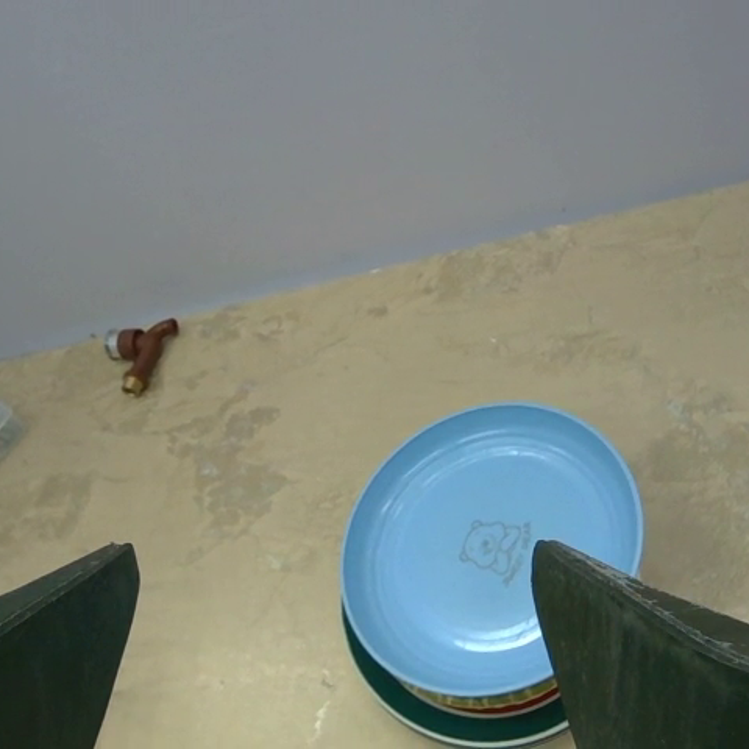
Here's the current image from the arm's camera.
> Q: how far are the fingertips from the light blue plate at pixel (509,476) (m)?
The distance separating the light blue plate from the fingertips is 0.341 m.
